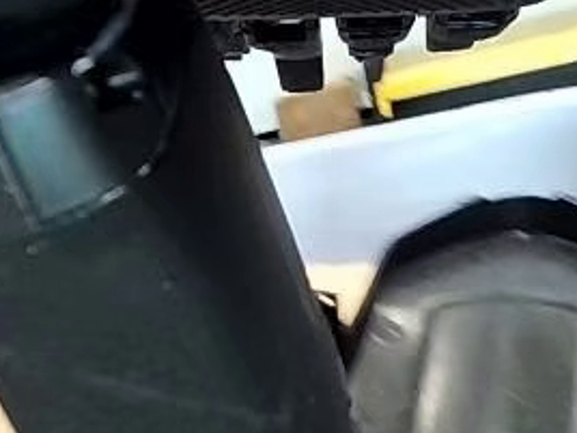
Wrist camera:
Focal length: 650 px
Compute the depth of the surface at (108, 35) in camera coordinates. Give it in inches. Looks like 2.3 in.
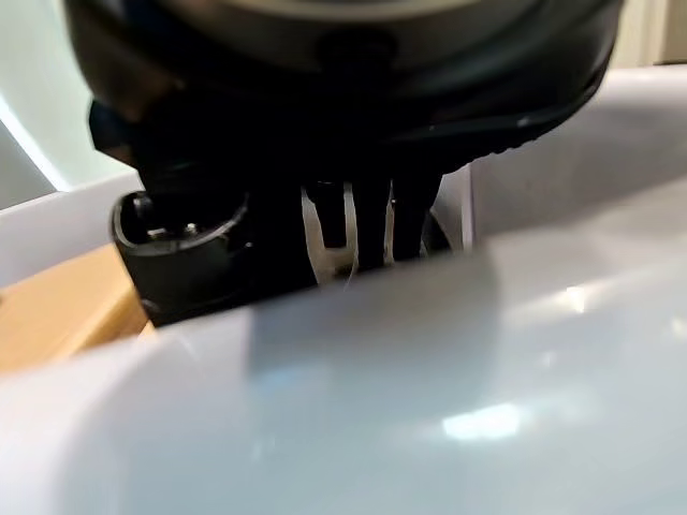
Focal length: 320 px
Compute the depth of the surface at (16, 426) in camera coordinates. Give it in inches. Looks like 2.5 in.
